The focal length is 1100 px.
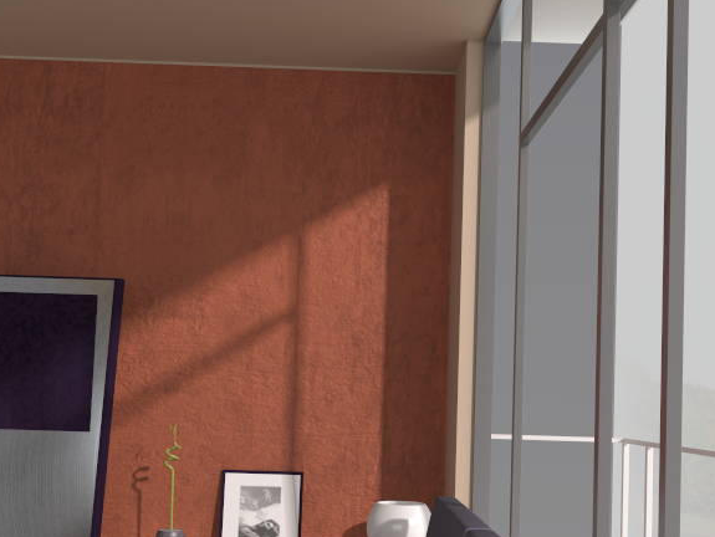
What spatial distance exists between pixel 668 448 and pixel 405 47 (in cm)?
395

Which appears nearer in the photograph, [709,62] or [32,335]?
[32,335]

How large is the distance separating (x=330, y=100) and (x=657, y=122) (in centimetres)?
1830

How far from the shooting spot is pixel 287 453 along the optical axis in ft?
20.4

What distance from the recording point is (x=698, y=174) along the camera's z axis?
74.6ft

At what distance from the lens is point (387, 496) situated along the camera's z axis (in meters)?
6.20

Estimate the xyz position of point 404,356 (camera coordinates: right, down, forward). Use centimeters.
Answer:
(27, 50, 629)

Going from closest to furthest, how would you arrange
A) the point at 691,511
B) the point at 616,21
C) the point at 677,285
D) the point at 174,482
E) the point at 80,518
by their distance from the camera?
the point at 677,285, the point at 616,21, the point at 80,518, the point at 174,482, the point at 691,511

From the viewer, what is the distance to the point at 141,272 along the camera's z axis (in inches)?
249

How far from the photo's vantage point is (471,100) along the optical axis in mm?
5881

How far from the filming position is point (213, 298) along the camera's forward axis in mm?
6319

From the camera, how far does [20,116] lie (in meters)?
6.42

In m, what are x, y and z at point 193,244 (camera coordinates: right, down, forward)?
(-0.94, -0.14, 6.35)

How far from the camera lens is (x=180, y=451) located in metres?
6.21

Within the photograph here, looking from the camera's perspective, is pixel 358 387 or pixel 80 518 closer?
pixel 80 518

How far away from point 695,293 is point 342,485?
17.7 m

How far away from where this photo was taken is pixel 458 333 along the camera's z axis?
19.0ft

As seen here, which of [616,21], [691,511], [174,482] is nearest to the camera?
[616,21]

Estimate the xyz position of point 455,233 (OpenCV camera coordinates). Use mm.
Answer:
(544, -194, 6133)

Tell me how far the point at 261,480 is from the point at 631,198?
18.8 meters

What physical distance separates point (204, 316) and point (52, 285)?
2.85 ft

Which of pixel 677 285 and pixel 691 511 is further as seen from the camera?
pixel 691 511

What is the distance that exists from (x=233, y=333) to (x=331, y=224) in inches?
33.2
